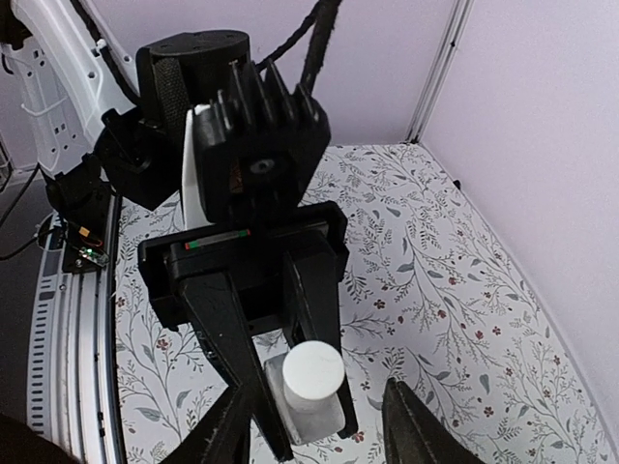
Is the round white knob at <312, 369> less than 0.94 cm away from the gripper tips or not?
No.
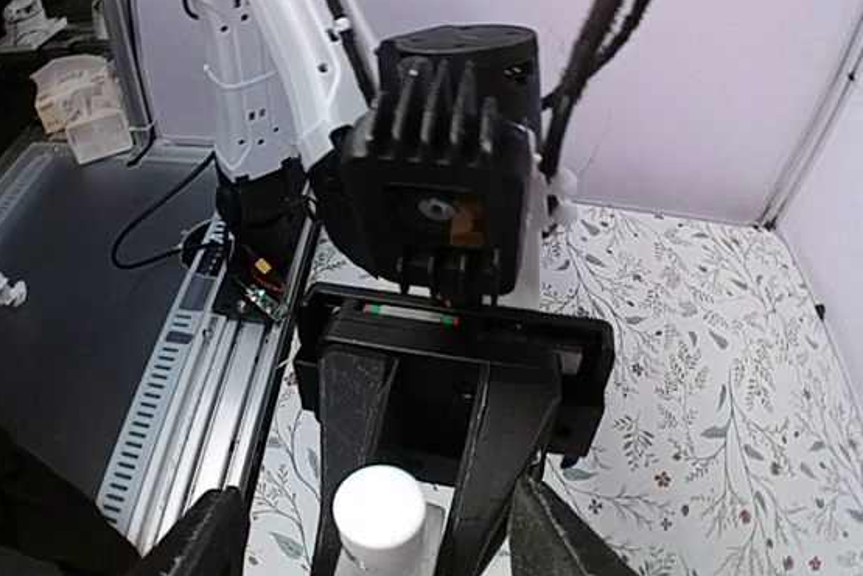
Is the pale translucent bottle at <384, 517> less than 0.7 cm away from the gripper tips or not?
No.
